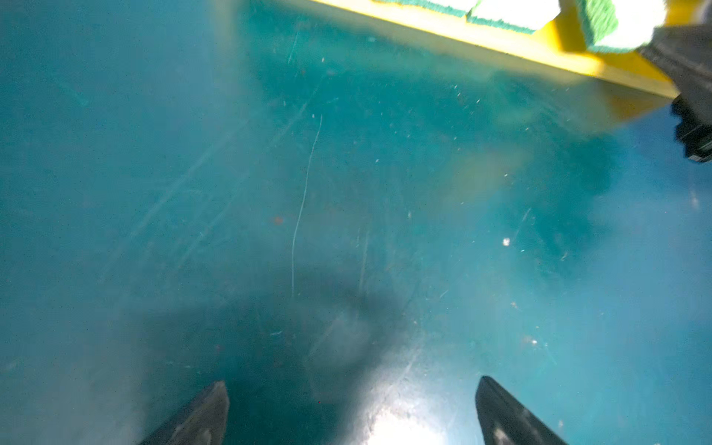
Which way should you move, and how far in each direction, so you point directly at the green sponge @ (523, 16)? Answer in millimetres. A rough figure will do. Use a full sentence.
You point straight at the green sponge @ (523, 16) after moving 115 millimeters to the right and 137 millimeters up.
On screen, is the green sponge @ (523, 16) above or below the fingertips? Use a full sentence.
In the frame, the green sponge @ (523, 16) is above the fingertips.
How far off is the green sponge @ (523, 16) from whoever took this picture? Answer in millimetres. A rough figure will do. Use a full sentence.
From the lens, the green sponge @ (523, 16) is about 163 millimeters away.
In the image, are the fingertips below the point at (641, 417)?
No.
